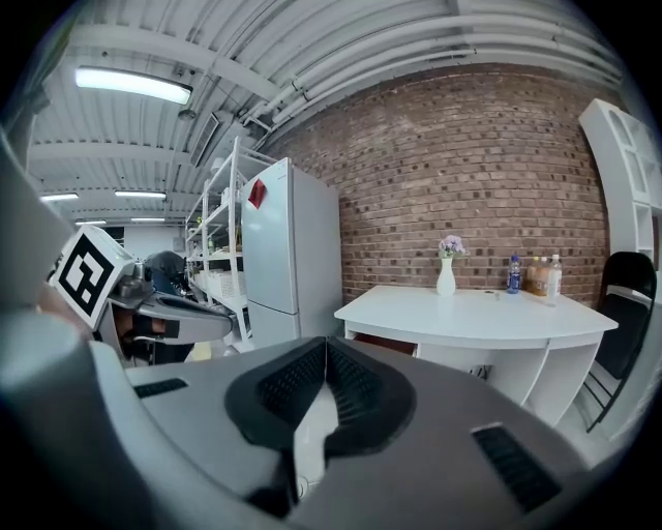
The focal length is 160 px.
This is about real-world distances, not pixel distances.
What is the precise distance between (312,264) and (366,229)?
1.700 ft

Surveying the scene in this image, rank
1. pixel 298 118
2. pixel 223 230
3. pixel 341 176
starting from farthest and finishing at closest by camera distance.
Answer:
pixel 223 230 > pixel 298 118 > pixel 341 176

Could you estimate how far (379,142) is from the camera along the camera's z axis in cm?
102.7

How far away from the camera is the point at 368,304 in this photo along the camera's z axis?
0.728 meters

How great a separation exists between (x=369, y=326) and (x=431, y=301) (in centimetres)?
35.1

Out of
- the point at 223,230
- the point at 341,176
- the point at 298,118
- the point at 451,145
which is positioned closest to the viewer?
the point at 451,145

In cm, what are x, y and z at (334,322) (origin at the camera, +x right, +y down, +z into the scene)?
(4.7, 45.9, 116.9)

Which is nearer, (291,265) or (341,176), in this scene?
(291,265)

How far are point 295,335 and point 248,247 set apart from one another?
0.653 metres

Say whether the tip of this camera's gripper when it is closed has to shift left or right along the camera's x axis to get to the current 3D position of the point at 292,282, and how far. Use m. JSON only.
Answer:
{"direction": "left", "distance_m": 0.182}

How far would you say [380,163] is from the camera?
3.436 feet

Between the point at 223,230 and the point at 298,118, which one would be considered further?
the point at 223,230

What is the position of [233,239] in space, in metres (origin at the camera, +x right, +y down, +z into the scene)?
(-0.725, -0.179, 1.081)

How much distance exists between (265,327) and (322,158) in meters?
1.545

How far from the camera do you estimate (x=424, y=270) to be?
3.093 feet

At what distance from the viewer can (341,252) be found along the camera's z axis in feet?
4.289

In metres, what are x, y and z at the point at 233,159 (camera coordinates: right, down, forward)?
(-0.785, -0.851, 1.038)

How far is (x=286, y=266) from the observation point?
31.28 inches

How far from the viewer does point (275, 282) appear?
0.854 metres

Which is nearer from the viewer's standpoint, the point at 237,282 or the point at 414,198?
the point at 414,198

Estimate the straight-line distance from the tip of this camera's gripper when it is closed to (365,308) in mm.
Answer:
610

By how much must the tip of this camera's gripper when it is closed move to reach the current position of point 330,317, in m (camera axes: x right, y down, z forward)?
(0.021, 0.344, 1.007)

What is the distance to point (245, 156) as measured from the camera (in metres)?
1.135

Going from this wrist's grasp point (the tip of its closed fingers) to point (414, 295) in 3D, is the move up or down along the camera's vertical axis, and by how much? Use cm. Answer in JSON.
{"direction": "down", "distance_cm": 13.0}

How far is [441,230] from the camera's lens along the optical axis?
0.862 meters

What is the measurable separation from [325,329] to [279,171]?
3.435 feet

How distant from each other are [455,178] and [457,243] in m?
0.474
